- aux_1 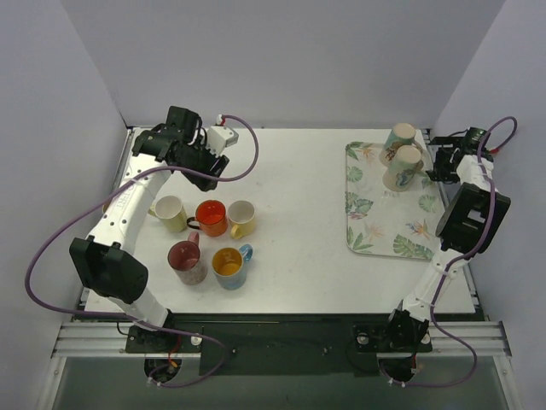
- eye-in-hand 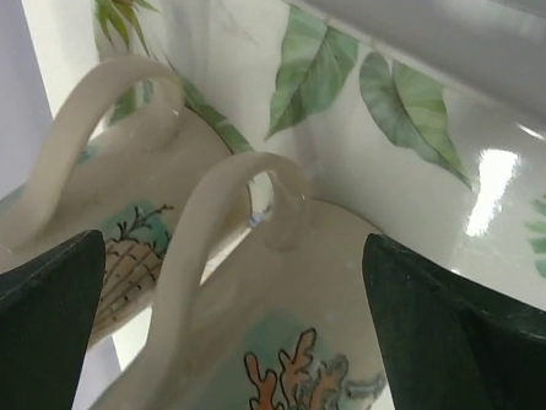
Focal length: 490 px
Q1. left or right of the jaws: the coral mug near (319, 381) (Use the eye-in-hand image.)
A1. right

